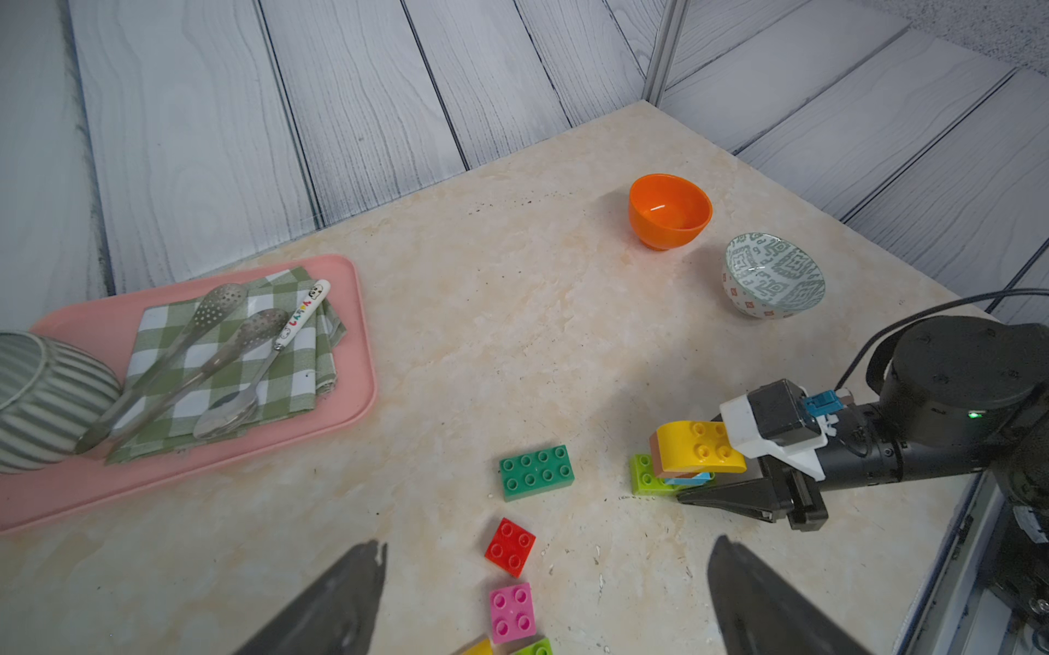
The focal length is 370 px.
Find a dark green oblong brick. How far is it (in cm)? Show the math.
Pixel: (536, 471)
Edges: (502, 481), (571, 465)
Size in pixels = √((571 − 502)² + (481 − 465)²) = 71 px
Real size ≈ 6.2 cm
Depth = focal length × real size / size in pixels = 370 × 6.2 / 71 = 32.3 cm
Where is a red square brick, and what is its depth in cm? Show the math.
Pixel: (510, 547)
Edges: (492, 538), (528, 556)
Size in pixels = √((528 − 492)² + (556 − 538)²) = 40 px
Real size ≈ 3.1 cm
Depth = focal length × real size / size in pixels = 370 × 3.1 / 40 = 28.7 cm
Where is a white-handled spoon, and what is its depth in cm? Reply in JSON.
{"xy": [301, 314], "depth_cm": 37.3}
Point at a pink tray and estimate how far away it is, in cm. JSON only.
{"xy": [354, 369], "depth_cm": 37.1}
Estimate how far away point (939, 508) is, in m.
0.364
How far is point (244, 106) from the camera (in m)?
0.388
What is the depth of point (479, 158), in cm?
58.1
